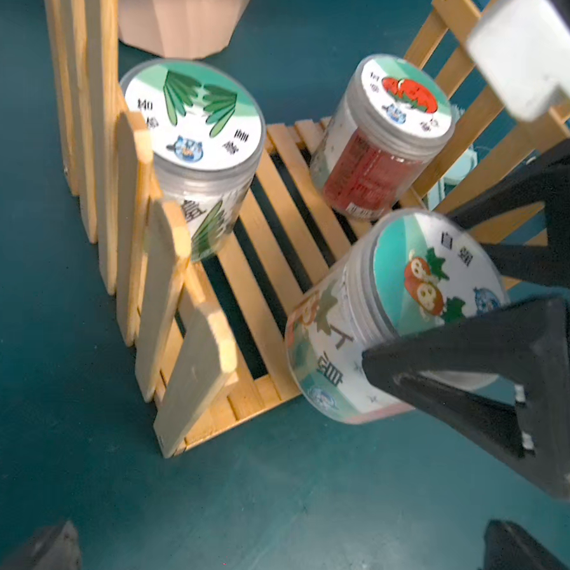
### Report the depth value at the jar at 391,124. [centimeters] Roughly is fine. Just the number.
28

### the jar at 391,124 how wide
[centimeters] Roughly is fine. Just the number.
7

